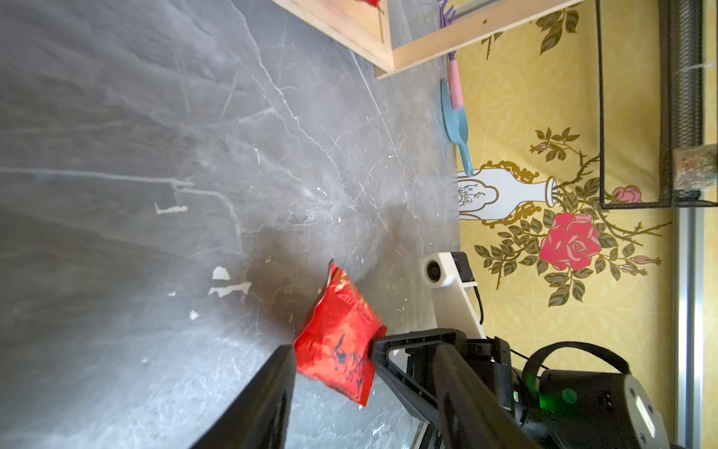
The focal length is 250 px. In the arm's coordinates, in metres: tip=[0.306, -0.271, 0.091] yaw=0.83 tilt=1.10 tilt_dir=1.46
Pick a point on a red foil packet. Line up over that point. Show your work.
Red foil packet: pixel (340, 328)
Going straight down, the gripper lands at: (231, 321)
Offset right in the picture ≈ 0.050 m
Offset up in the picture ≈ -0.010 m
Picture right, in the arm's axes = (cos(yaw), sin(yaw)) = (cos(0.83), sin(0.83)) = (0.675, 0.738)
Picture up, in the arm's axes = (-sin(yaw), cos(yaw)) = (-0.738, 0.675)
Move = offset right × picture right + offset up × picture up = 0.050 × (0.675, 0.738) + (-0.010) × (-0.738, 0.675) = (0.041, 0.030) m
New position = tip + move = (0.306, -0.271) + (0.041, 0.030) = (0.347, -0.241) m
Distance to move = √(0.041² + 0.030²) = 0.051 m
Lined up before moving (within 0.02 m)? 0.051 ≥ 0.02, so no
